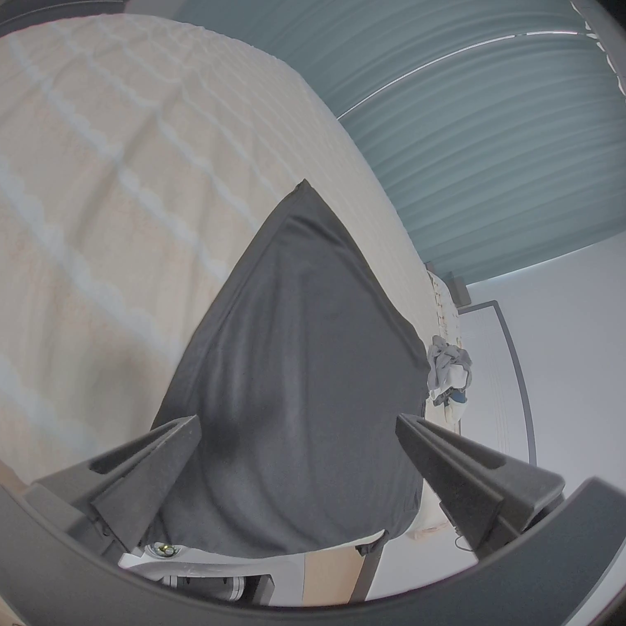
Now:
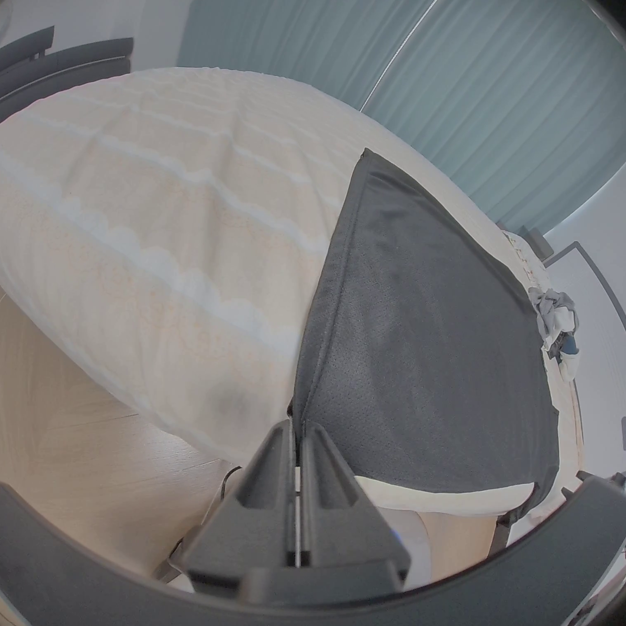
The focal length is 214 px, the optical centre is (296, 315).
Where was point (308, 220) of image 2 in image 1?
[169, 303]
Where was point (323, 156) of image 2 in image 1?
[241, 186]
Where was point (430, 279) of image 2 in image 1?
[305, 363]
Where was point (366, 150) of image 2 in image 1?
[304, 182]
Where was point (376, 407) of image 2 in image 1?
[199, 503]
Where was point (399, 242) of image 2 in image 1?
[282, 322]
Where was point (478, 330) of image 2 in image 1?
[347, 408]
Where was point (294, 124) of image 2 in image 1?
[232, 129]
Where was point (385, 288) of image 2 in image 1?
[237, 390]
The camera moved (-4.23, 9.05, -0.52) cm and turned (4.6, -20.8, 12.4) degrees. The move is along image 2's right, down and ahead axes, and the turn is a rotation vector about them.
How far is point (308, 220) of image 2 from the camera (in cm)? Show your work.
Same point in image 1: (169, 303)
Lens distortion: too large to triangulate
Estimated depth ≈ 15.9 cm
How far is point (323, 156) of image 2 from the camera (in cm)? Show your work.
Same point in image 1: (241, 186)
Lens distortion: too large to triangulate
Estimated depth ≈ 23.8 cm
